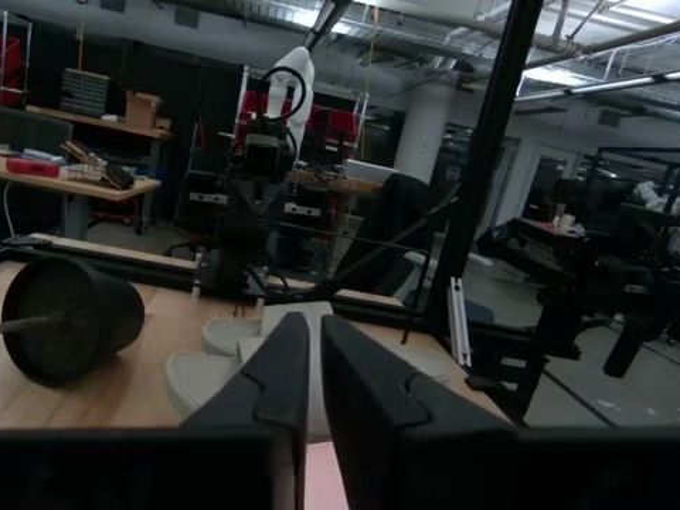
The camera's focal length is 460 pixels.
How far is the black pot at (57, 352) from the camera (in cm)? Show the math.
Physical size ≈ 12.0 cm
Edges: (33, 263), (100, 363)
Size in pixels = sqrt((100 - 33)^2 + (363 - 263)^2) = 120 px
Distance from the camera = focal length * physical size / size in pixels = 460 * 12.0 / 120 = 46.0 cm
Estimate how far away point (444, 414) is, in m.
0.061
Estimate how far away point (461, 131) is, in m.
4.722
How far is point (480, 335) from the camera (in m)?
0.816
